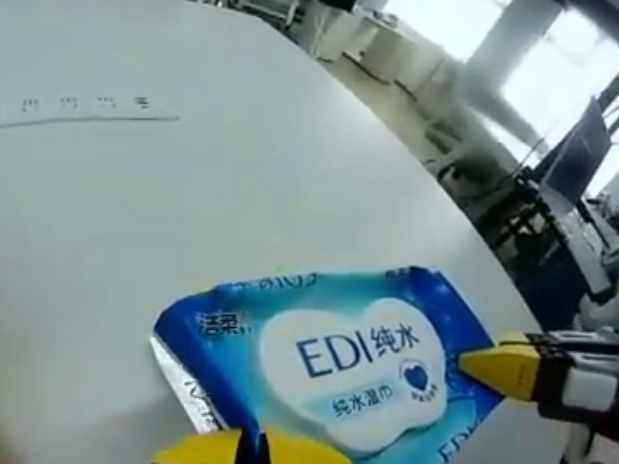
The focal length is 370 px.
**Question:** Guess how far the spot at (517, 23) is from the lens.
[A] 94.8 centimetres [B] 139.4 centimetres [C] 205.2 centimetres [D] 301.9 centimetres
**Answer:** [D] 301.9 centimetres

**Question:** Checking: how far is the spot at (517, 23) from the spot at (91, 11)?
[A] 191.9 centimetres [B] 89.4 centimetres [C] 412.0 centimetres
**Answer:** [C] 412.0 centimetres

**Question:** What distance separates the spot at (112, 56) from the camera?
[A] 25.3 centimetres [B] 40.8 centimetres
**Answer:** [B] 40.8 centimetres

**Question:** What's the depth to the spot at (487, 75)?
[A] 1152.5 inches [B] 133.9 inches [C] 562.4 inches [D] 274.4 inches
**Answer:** [B] 133.9 inches

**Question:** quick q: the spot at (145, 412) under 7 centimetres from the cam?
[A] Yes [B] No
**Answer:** [B] No

